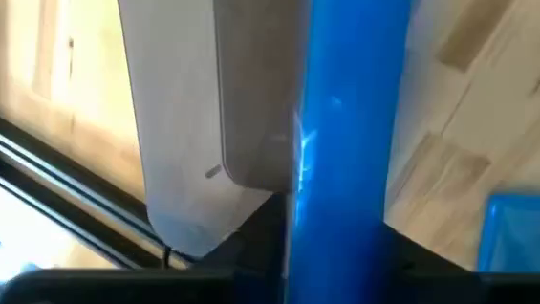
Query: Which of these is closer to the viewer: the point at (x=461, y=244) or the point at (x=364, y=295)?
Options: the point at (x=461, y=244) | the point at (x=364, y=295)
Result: the point at (x=364, y=295)
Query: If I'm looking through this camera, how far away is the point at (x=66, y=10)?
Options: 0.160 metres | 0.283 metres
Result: 0.283 metres
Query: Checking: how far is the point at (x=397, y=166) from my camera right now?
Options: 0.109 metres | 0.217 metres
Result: 0.217 metres
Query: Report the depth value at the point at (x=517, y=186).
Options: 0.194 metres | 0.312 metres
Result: 0.194 metres
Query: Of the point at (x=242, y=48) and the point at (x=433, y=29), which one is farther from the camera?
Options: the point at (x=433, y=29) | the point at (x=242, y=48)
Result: the point at (x=242, y=48)
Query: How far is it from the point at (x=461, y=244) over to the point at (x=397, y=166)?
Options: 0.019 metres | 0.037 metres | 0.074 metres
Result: 0.074 metres
